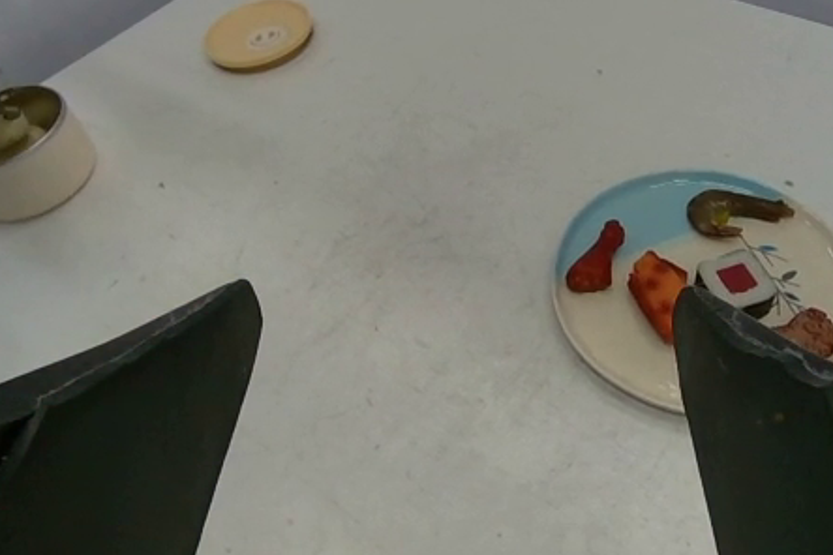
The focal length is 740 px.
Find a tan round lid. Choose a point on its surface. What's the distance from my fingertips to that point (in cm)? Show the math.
Where the fingertips would meet: at (462, 303), depth ≈ 14.9 cm
Tan round lid: at (257, 36), depth ≈ 77.1 cm
Forward = object depth − fingertip depth = 77.1 − 14.9 = 62.2 cm
Right of the fingertips ≈ -24.2 cm
Down from the fingertips ≈ -21.1 cm
Straight-line distance = √(forward² + right² + down²) = √(62.2² + (-24.2)² + (-21.1)²) = 70.0 cm
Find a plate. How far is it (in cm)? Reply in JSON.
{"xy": [803, 255], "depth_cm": 51.8}
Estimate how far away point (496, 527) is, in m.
0.42
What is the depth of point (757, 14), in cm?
72.4
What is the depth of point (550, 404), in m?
0.47
